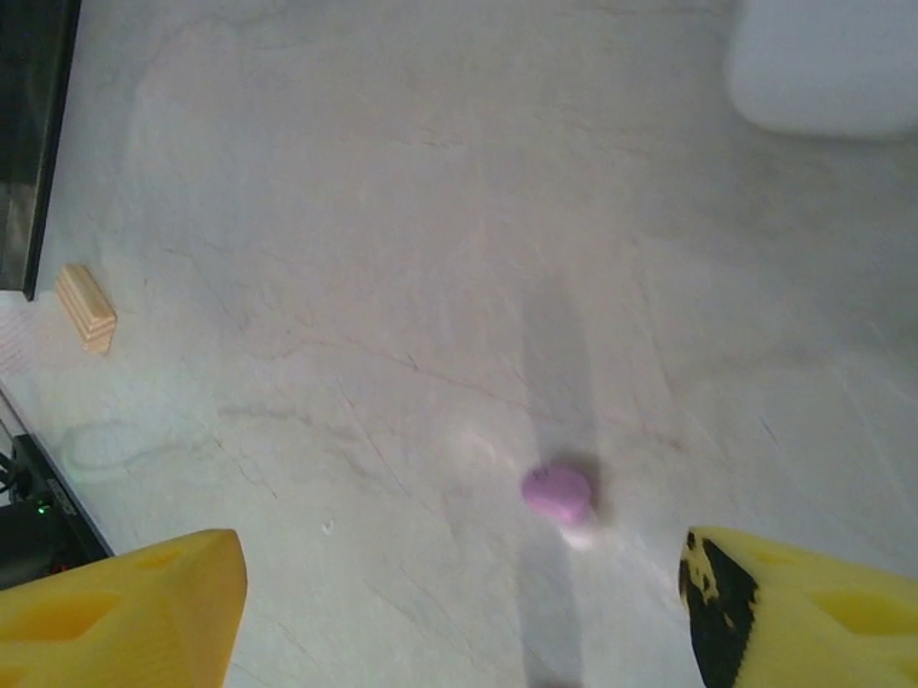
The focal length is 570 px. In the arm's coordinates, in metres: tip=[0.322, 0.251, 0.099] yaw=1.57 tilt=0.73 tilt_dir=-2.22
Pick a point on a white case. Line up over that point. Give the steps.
White case: pixel (834, 58)
Spot straight below the gripper: (632, 454)
Offset right in the picture: about 0.048 m
Offset up in the picture: about 0.091 m
Picture right, in the arm's axes = (cos(yaw), sin(yaw)) = (cos(1.57), sin(1.57)) = (0.001, 1.000)
Picture up, in the arm's axes = (-sin(yaw), cos(yaw)) = (-1.000, 0.001)
Move = offset right * picture right + offset up * picture up = 0.048 * (0.001, 1.000) + 0.091 * (-1.000, 0.001) = (-0.091, 0.048) m
New position = tip + move = (0.322, 0.251) + (-0.091, 0.048) = (0.231, 0.299) m
Distance to move = sqrt((-0.091)^2 + 0.048^2) = 0.103 m
Lined up before the move (within 0.02 m)? 0.103 >= 0.02, so no
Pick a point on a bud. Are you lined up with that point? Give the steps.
Bud: pixel (555, 492)
Spot straight below the gripper: (632, 454)
Offset right in the picture: about -0.019 m
Offset up in the picture: about -0.012 m
Picture right, in the arm's axes = (cos(yaw), sin(yaw)) = (cos(1.57), sin(1.57)) = (0.001, 1.000)
Picture up, in the arm's axes = (-sin(yaw), cos(yaw)) = (-1.000, 0.001)
Move = offset right * picture right + offset up * picture up = -0.019 * (0.001, 1.000) + (-0.012) * (-1.000, 0.001) = (0.012, -0.019) m
New position = tip + move = (0.322, 0.251) + (0.012, -0.019) = (0.334, 0.232) m
Distance to move = sqrt(0.012^2 + (-0.019)^2) = 0.022 m
Lined up (within 0.02 m)? 0.022 >= 0.02, so no
